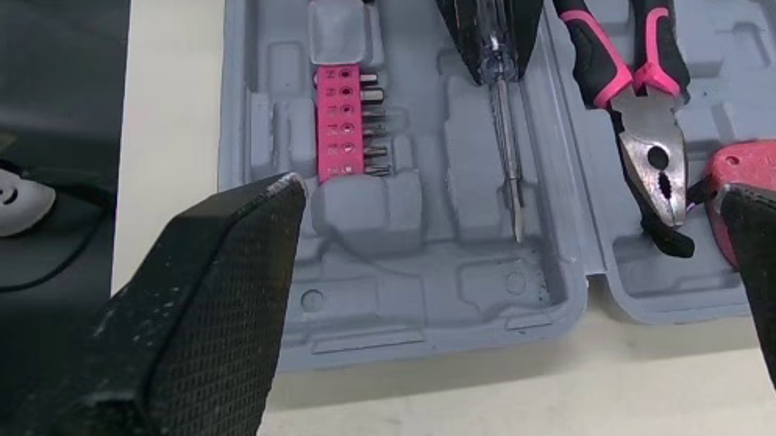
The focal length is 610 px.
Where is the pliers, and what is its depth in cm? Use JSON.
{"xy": [640, 96], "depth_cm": 25.1}
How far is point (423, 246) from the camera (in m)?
0.217
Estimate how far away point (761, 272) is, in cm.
9.0
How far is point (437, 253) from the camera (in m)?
0.217
